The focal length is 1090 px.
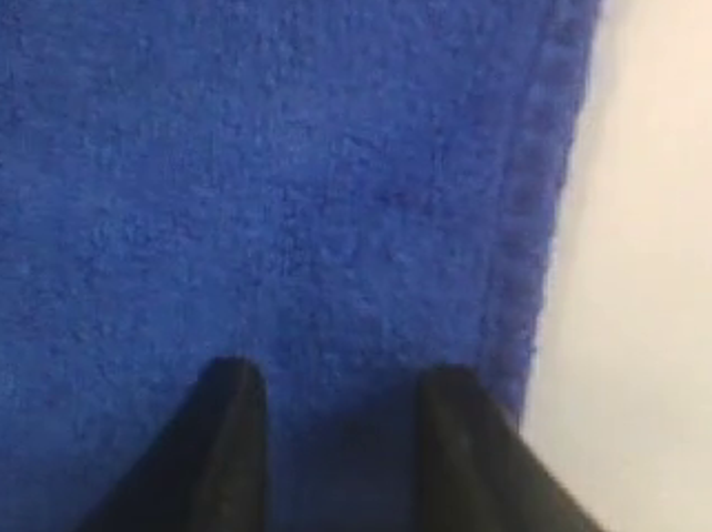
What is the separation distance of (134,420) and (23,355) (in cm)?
1.6

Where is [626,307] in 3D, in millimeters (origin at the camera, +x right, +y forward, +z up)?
(31, 127, -5)

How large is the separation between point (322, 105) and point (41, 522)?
0.221 ft

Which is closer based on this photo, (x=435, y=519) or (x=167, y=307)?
(x=435, y=519)

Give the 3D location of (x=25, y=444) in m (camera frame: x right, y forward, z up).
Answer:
(-0.042, 0.143, -0.023)

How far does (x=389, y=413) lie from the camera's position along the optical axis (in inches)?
5.20

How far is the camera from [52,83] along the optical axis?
0.128 m

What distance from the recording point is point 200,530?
0.084 metres

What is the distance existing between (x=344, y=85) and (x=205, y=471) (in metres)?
0.048

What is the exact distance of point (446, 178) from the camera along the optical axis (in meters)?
0.122

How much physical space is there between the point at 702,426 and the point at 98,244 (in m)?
0.074

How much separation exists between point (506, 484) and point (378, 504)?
0.150ft

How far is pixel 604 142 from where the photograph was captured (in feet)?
0.399

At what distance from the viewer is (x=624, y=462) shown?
5.22 inches

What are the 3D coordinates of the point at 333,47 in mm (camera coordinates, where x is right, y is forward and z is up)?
(-2, 120, 24)

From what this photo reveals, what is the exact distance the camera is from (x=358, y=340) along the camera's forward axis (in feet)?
0.425

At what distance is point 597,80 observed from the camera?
12.0 centimetres

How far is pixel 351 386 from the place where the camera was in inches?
5.19

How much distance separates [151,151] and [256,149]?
0.042ft

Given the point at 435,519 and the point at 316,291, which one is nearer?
the point at 435,519
